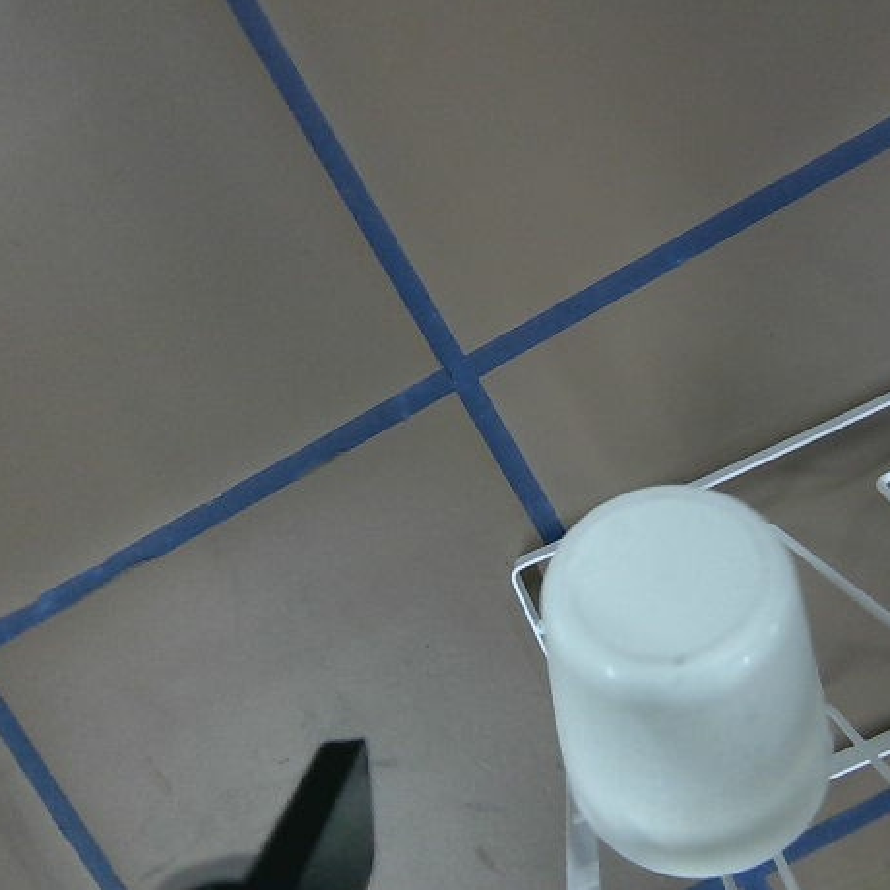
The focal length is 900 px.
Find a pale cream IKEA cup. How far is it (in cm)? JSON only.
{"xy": [687, 691], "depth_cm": 19.6}
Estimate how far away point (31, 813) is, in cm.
37.6
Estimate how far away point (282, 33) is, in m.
0.34
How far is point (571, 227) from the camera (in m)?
0.34
